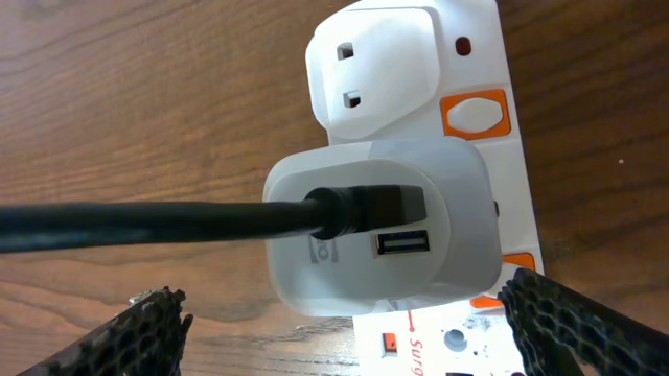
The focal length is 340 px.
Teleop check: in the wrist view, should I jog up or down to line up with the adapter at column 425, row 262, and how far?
Around 0.8 in up, I think.
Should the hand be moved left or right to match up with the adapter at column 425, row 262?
I'm going with right.
